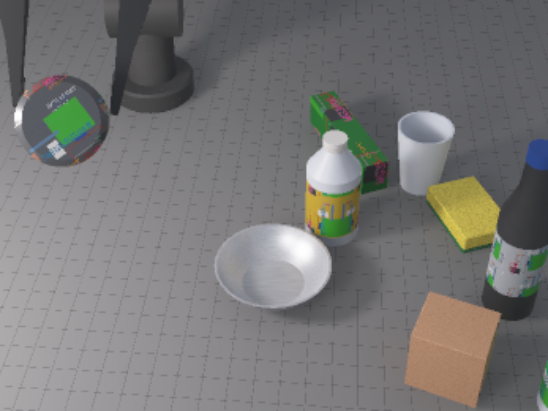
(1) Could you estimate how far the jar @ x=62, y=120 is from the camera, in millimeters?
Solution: 718
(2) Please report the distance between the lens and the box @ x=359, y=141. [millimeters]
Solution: 1213
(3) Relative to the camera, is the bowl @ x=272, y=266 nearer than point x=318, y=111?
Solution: Yes
